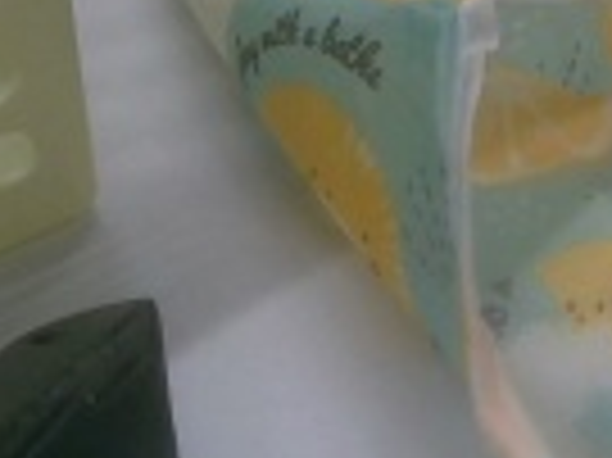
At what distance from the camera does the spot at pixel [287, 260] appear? approx. 7 inches
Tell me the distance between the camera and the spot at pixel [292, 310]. approx. 7 inches
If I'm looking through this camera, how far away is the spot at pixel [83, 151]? approx. 7 inches
